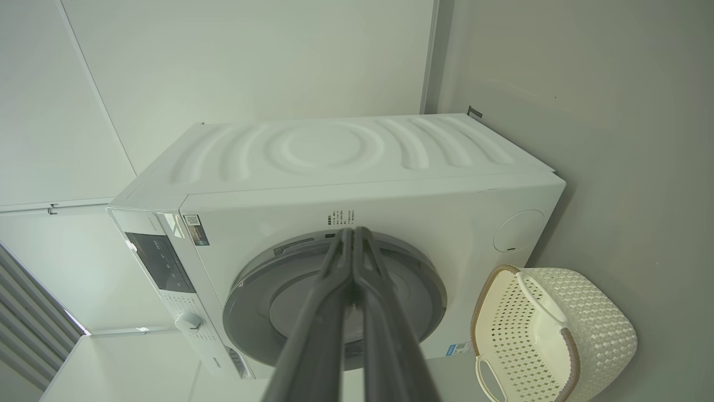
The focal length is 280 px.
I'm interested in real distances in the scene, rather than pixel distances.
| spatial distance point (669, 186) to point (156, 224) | 750 millimeters |
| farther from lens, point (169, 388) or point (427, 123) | Point (169, 388) |
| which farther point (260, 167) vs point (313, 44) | Point (313, 44) |
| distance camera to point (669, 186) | 372 millimeters |
